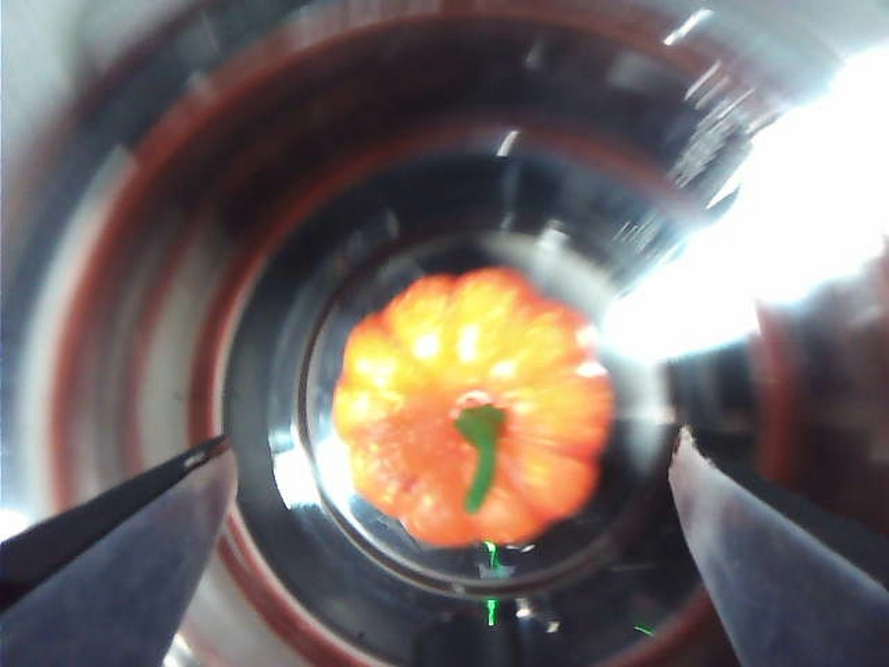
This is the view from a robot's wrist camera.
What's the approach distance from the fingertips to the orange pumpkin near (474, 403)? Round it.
Measured along the approach axis, the fingertips are short of the orange pumpkin near (474, 403) by 3 cm.
